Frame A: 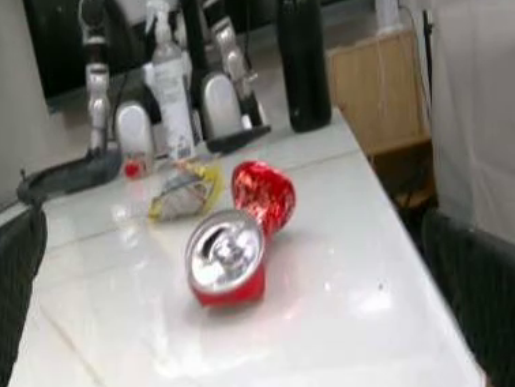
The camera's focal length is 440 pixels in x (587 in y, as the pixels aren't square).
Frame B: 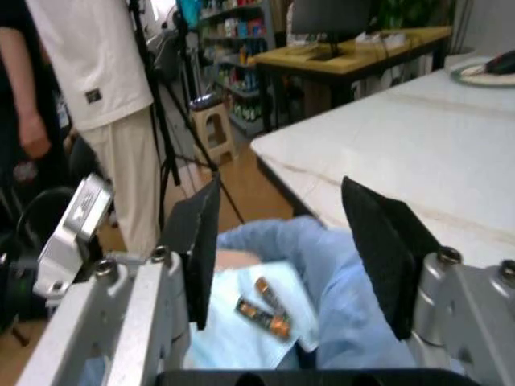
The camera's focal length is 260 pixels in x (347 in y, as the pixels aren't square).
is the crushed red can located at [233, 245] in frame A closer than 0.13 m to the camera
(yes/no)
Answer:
no
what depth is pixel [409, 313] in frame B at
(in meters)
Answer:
The camera's distance to pixel [409, 313] in frame B comes out to 0.08 m.
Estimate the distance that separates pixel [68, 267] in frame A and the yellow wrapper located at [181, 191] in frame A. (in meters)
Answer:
distance from pixel [68, 267] in frame A to the yellow wrapper located at [181, 191] in frame A is roughly 0.13 m
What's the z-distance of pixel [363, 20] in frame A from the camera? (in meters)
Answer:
The z-distance from the camera to pixel [363, 20] in frame A is 2.40 m.
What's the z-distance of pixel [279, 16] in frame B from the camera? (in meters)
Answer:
The camera is separated from pixel [279, 16] in frame B by 2.57 m.
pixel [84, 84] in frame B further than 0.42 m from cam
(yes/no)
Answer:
yes
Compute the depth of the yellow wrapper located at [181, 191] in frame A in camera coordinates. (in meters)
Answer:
Seen from the camera, the yellow wrapper located at [181, 191] in frame A lies at a depth of 0.47 m.
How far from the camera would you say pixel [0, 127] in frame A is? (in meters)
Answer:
From where the picture was taken, pixel [0, 127] in frame A is about 2.69 m away.
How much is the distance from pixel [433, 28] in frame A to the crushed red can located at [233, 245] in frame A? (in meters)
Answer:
Pixel [433, 28] in frame A and the crushed red can located at [233, 245] in frame A sit about 1.87 m from each other.
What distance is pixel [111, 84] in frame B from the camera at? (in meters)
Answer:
The distance from the camera to pixel [111, 84] in frame B is 0.87 m.
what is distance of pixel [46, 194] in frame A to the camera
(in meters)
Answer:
From where the picture was taken, pixel [46, 194] in frame A is about 0.81 m away.
